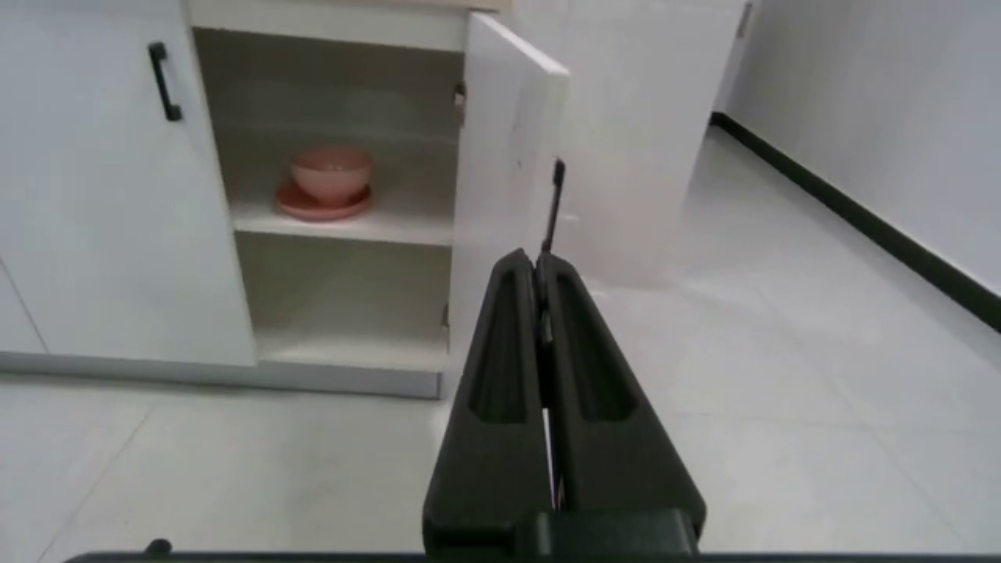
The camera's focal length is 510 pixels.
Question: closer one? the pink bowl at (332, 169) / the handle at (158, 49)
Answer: The handle

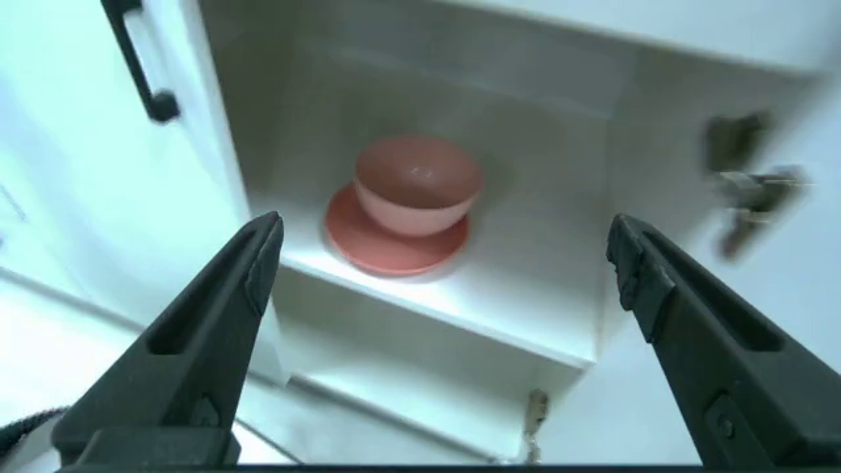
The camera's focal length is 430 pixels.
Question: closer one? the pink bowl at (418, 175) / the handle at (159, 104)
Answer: The handle

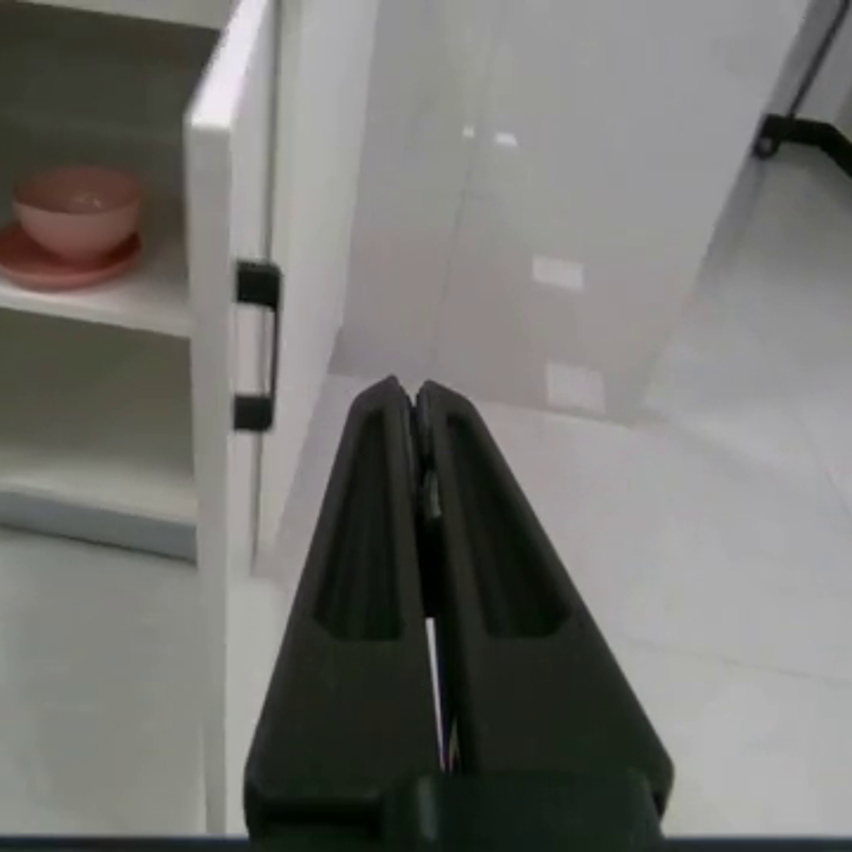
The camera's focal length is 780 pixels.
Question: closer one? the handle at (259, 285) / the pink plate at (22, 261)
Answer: The handle

